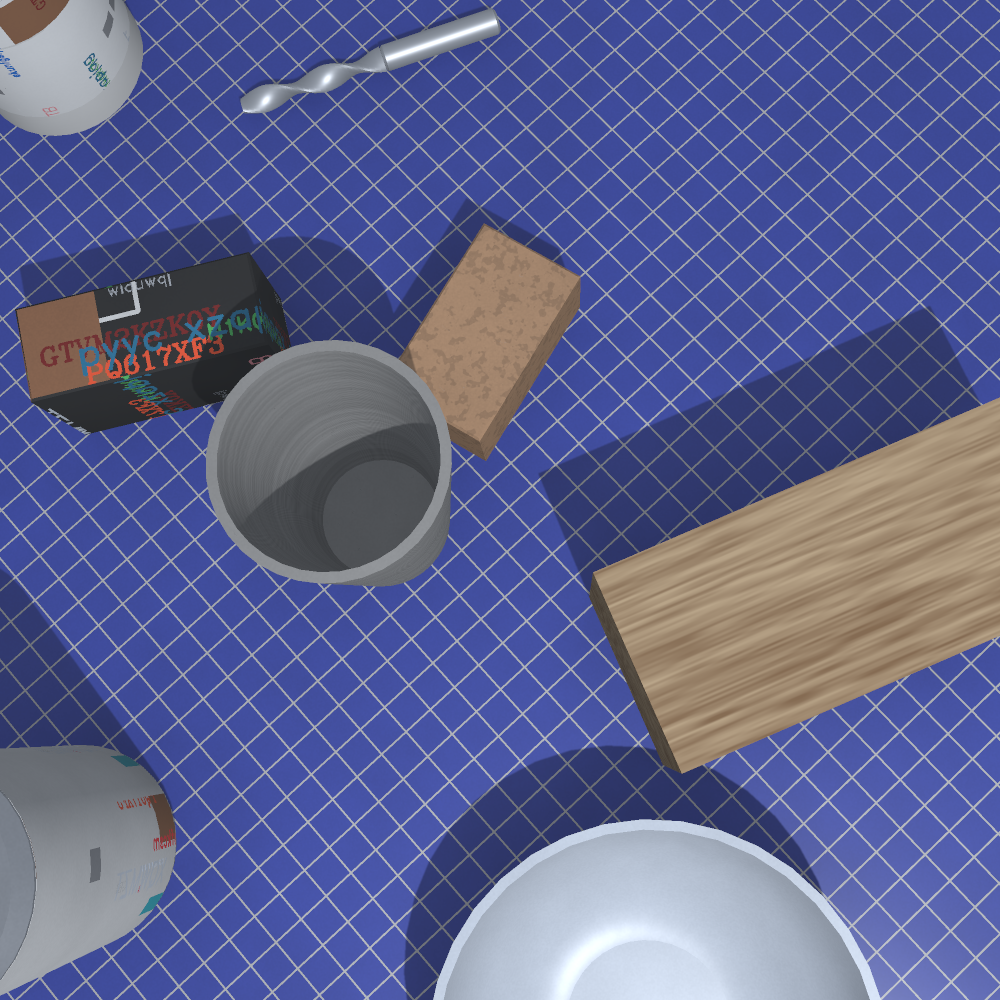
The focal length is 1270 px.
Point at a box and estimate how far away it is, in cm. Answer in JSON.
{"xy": [491, 335], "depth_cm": 41.6}
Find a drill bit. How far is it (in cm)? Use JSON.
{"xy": [378, 60], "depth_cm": 46.4}
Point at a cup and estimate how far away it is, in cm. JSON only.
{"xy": [333, 466], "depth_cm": 42.9}
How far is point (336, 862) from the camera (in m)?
0.42
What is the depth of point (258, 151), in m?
0.47
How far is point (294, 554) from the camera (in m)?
0.38
